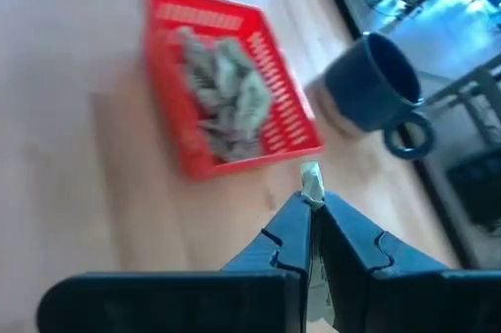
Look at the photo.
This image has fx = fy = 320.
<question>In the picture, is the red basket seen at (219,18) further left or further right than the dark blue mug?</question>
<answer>Left</answer>
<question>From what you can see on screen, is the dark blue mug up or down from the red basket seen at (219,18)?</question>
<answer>Down</answer>
